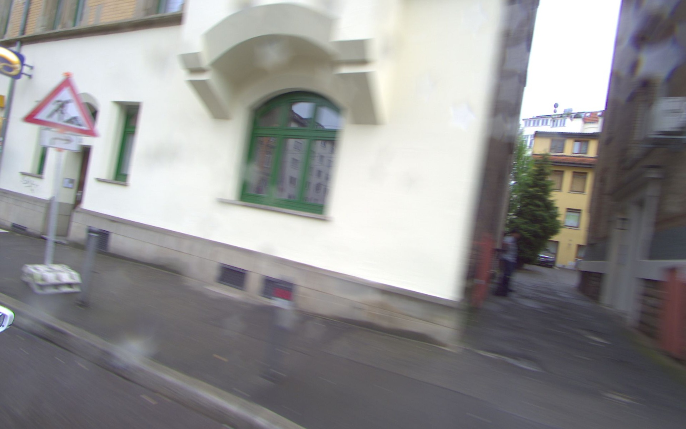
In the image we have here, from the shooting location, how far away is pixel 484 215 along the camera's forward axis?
6.72 meters

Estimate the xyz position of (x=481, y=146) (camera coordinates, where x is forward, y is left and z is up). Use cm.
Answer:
(460, -179, 97)

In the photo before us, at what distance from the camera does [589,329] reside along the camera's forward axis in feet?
21.4

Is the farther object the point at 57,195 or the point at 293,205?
the point at 57,195

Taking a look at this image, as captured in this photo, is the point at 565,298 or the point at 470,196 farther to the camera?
the point at 565,298

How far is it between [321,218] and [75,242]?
639cm

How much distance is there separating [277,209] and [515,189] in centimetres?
2215

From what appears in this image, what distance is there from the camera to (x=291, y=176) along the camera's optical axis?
664cm

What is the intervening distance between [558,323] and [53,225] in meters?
11.7

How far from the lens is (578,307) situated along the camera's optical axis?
895 centimetres

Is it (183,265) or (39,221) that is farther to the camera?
(39,221)

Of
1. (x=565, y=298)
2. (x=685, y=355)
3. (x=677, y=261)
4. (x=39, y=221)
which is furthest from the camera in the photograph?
(x=565, y=298)

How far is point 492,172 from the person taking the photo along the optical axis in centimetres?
703

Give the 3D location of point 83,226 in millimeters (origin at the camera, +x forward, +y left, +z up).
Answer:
(7937, 5872, -43)

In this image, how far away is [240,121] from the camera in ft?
20.9

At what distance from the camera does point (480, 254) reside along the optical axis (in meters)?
7.07

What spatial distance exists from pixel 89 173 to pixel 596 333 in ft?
36.3

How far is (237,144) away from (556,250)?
31291mm

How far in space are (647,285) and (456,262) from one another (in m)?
5.26

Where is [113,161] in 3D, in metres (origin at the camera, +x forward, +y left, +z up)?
(8.13, 5.32, 1.40)

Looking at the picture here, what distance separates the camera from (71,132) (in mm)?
4863

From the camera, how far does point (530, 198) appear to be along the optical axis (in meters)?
19.7

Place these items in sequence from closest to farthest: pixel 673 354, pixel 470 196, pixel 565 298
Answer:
pixel 470 196 < pixel 673 354 < pixel 565 298
